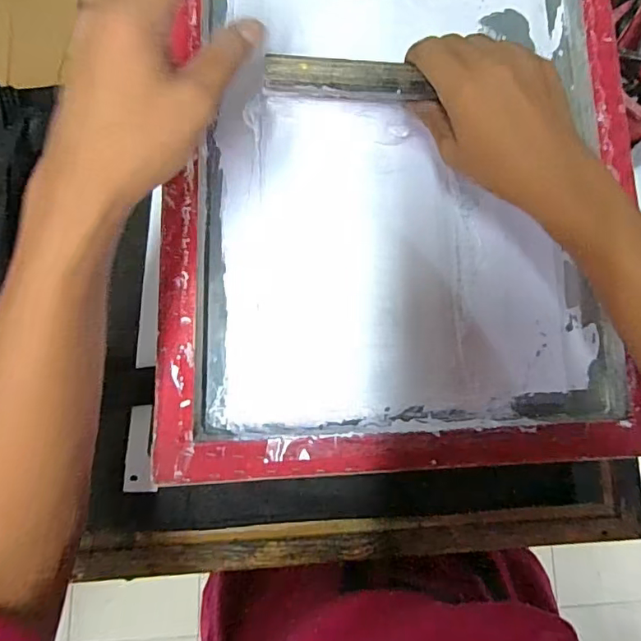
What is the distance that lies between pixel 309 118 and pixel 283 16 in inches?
4.04

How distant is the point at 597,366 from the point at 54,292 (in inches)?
16.36

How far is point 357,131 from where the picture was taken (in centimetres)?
42.6

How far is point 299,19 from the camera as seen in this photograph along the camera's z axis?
1.413 feet

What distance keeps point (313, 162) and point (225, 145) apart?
0.079 meters

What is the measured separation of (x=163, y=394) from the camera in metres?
0.397

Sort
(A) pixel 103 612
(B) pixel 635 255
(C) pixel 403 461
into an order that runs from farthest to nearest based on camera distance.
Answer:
1. (A) pixel 103 612
2. (C) pixel 403 461
3. (B) pixel 635 255

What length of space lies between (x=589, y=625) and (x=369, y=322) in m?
1.604

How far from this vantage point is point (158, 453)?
392mm

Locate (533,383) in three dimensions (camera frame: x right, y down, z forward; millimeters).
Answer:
(188, 53, 423)

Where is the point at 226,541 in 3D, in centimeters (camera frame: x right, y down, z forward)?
(-7.4, 17.7, 43.3)

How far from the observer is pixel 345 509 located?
43.6 cm

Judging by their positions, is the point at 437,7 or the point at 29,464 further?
the point at 437,7

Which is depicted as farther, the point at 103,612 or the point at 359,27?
the point at 103,612

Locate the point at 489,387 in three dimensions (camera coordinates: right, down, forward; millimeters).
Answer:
(147, 56, 423)

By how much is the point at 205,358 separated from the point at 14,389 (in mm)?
170

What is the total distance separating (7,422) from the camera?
267 mm

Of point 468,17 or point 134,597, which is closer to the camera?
point 468,17

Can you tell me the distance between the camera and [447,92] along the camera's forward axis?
0.930 feet

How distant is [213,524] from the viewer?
432 mm

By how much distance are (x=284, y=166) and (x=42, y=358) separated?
0.832ft

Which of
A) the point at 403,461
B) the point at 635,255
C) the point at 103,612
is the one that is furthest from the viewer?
the point at 103,612

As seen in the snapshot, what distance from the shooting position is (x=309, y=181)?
0.433 meters
